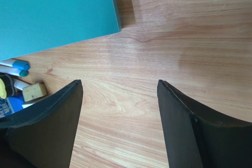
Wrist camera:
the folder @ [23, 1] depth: 15 cm.
